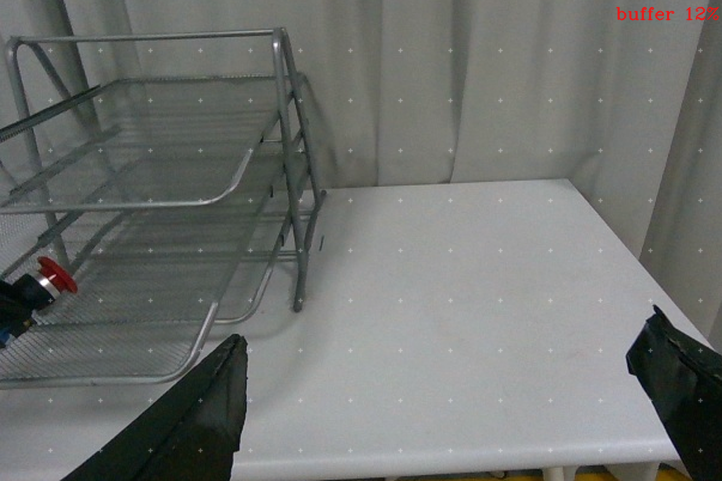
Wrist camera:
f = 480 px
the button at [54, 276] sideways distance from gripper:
left 27.3 cm
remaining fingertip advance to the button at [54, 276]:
23.2 cm
